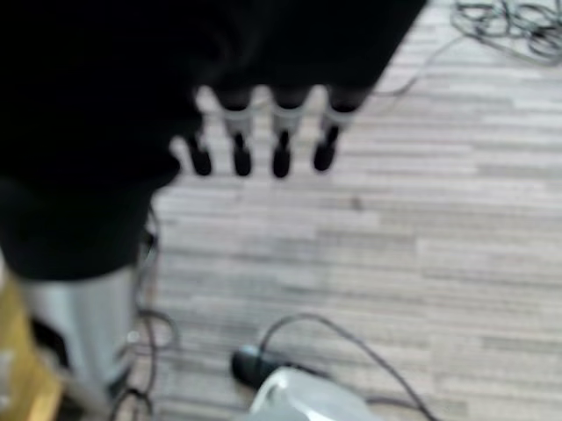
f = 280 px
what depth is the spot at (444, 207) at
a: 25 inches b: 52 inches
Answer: a
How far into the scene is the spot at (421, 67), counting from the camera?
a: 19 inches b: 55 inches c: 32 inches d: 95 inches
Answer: c
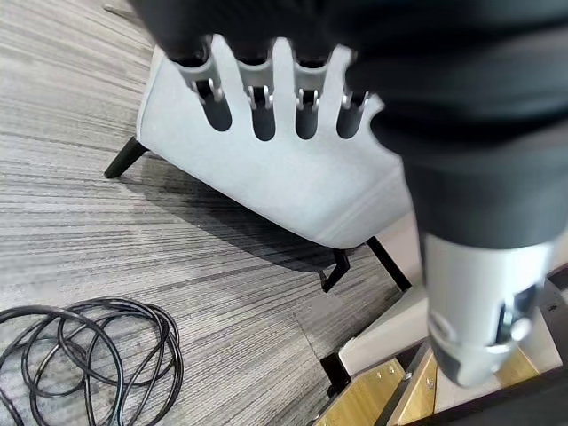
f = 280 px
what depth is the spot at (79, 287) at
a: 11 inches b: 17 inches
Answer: b
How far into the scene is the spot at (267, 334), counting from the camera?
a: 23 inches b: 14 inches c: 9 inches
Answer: a
